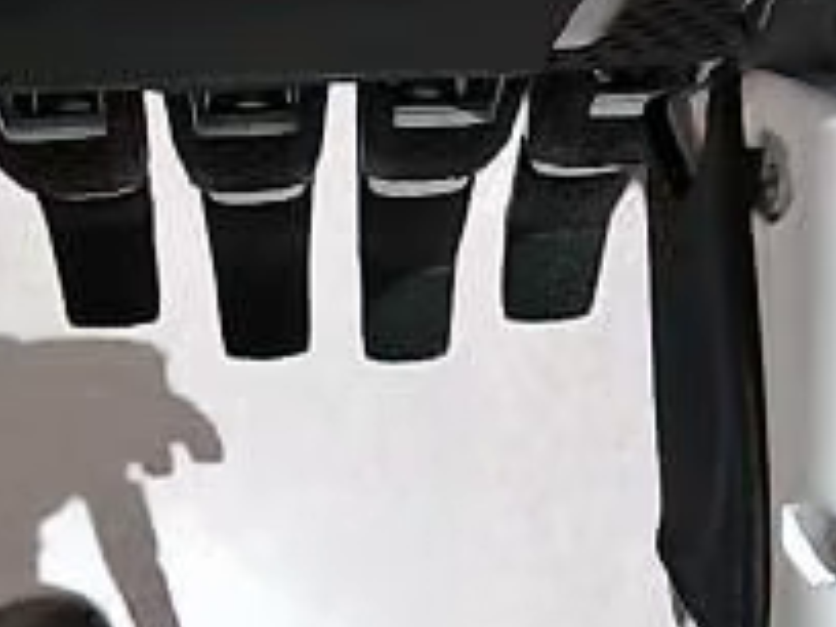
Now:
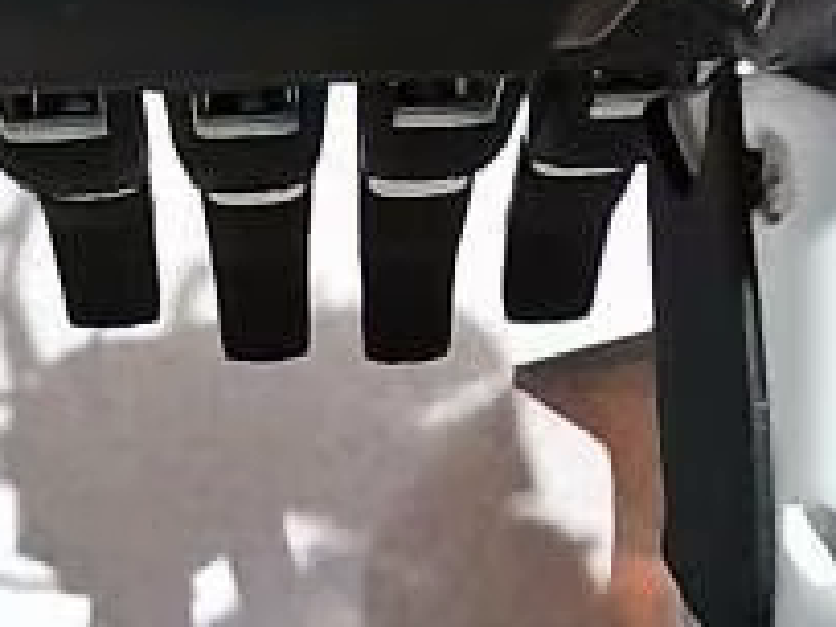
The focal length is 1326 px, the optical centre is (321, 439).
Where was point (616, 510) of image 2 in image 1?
hidden
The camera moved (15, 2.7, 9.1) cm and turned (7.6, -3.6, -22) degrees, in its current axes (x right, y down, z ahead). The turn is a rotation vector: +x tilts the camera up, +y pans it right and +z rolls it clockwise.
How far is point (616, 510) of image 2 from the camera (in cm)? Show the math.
Match in image 1: hidden, so can't triangulate
Estimated depth ~ 52.5 cm
